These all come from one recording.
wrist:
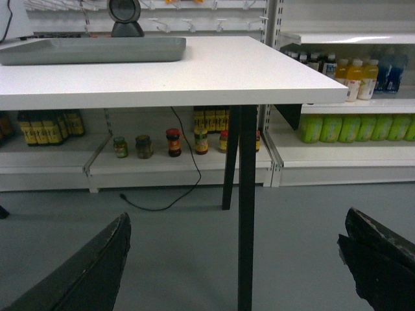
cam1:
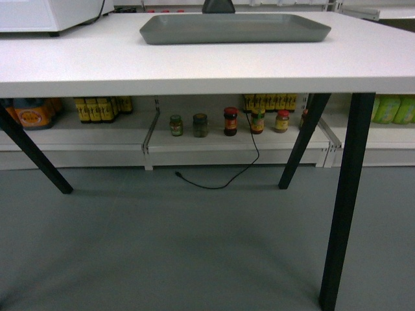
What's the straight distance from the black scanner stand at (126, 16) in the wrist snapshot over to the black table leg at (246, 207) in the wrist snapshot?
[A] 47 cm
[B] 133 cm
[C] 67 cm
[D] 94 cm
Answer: [C]
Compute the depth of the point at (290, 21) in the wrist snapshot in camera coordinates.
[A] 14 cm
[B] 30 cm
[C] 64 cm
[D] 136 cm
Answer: [D]
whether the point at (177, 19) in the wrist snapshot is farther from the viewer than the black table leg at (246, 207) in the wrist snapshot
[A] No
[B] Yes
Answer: [B]
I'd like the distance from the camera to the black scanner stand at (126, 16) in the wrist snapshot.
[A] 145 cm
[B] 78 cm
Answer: [B]
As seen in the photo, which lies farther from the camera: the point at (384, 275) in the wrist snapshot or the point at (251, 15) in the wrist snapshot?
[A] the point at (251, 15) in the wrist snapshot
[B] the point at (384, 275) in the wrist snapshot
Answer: [A]
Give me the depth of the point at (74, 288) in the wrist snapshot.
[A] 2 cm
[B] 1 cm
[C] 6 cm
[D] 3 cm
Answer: [C]
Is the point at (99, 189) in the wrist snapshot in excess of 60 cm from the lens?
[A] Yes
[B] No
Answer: [A]
